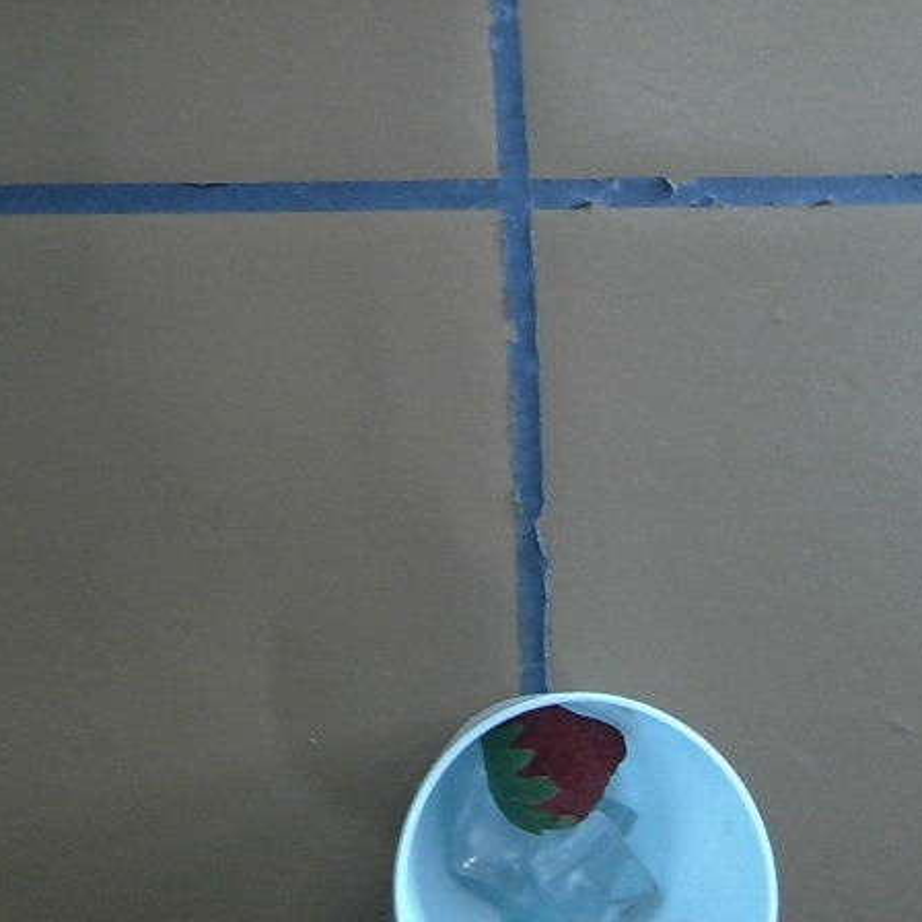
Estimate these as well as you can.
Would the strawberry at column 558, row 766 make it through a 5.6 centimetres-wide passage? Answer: yep
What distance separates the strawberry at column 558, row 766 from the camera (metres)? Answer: The depth is 0.256 metres.
